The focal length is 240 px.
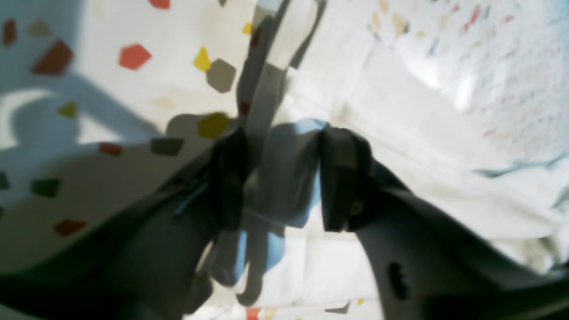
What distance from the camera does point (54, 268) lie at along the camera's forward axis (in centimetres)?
4.7

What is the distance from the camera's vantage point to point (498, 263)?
5.1 cm

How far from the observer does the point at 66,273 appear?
4.6 centimetres
